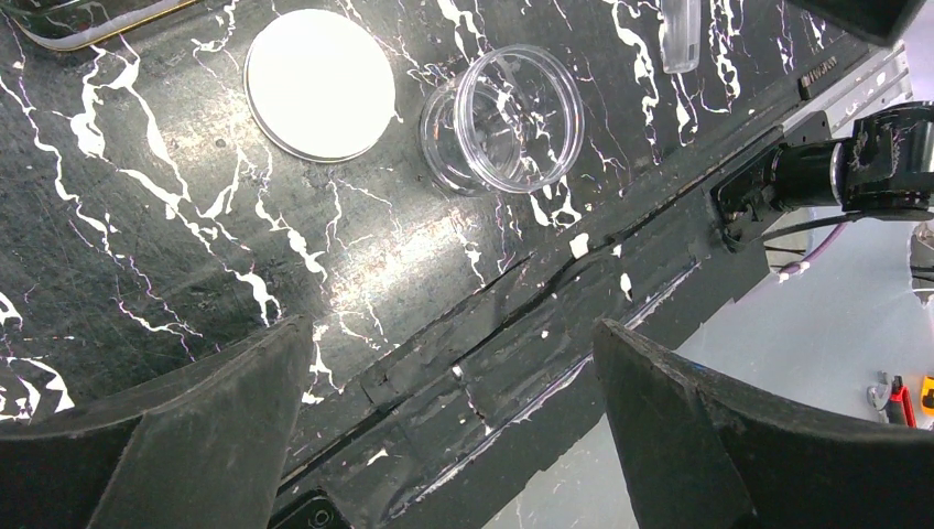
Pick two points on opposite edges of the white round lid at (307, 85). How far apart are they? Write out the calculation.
Physical size ≈ 8.2 cm
Opposite edges: (246, 85), (393, 85)
Size in pixels = 393 − 246 = 147 px
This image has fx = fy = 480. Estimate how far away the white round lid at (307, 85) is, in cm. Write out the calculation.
Distance = focal length × physical size / size in pixels = 480 × 8.2 / 147 = 26.8 cm
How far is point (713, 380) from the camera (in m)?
0.093
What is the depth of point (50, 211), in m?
0.225
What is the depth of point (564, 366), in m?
0.377
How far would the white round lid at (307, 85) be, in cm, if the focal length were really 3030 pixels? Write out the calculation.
Distance = focal length × physical size / size in pixels = 3030 × 8.2 / 147 = 169.0 cm
